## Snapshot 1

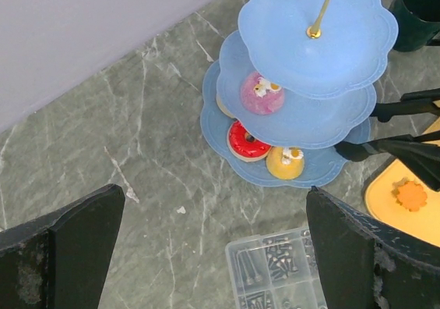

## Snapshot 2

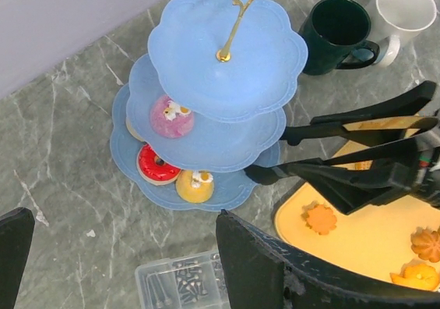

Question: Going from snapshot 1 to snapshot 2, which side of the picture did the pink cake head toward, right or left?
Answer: left

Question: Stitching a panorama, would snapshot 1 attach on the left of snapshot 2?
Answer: yes

